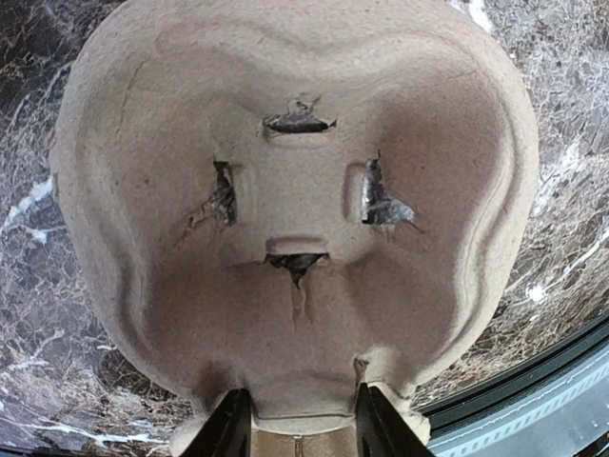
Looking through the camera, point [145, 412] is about 0.154 meters away.
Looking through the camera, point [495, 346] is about 0.150 meters away.
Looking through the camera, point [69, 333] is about 0.125 meters away.
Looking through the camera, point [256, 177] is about 0.097 meters away.
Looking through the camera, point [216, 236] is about 0.101 meters away.
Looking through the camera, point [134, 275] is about 0.069 meters away.
